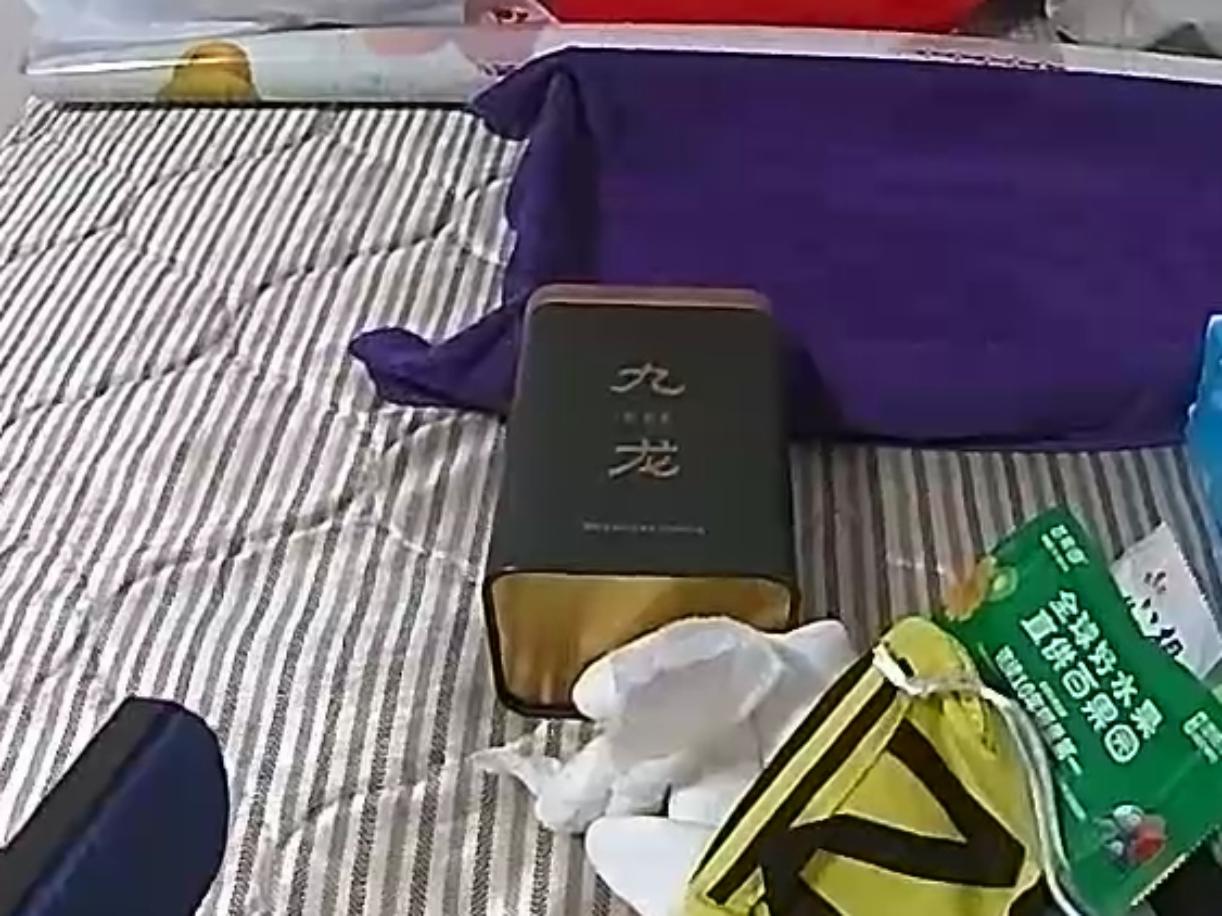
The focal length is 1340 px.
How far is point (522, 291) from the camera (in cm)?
44.8
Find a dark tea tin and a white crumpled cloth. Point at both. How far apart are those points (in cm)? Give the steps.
Dark tea tin: at (643, 487), depth ≈ 34.8 cm
White crumpled cloth: at (682, 721), depth ≈ 29.6 cm
Gap across the image ≈ 5.0 cm
Depth gap = 34.8 - 29.6 = 5.2 cm
Straight-line distance = sqrt(gap across the image^2 + depth gap^2) = sqrt(5.0^2 + 5.2^2) = 7.2 cm
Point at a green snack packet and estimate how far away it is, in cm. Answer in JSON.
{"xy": [1092, 702], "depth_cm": 33.3}
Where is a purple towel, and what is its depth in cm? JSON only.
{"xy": [943, 244], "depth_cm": 55.0}
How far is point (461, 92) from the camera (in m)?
0.604
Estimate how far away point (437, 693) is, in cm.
36.2
